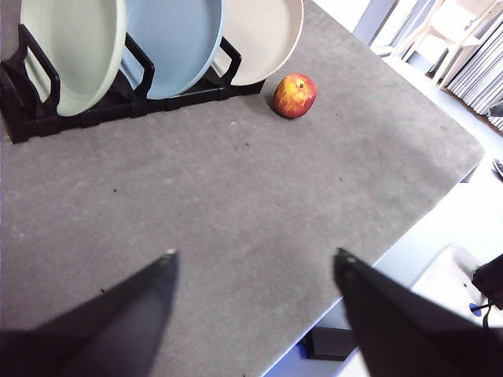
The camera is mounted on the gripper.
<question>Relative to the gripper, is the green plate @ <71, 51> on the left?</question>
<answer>Yep.</answer>
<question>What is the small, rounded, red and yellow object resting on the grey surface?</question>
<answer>It appears to be a piece of fruit, such as an apple or a peach.</answer>
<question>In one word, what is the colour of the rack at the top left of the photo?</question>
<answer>Black</answer>
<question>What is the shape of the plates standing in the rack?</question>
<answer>Round and flat</answer>
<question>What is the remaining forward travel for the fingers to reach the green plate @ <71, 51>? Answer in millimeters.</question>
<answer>365 mm.</answer>
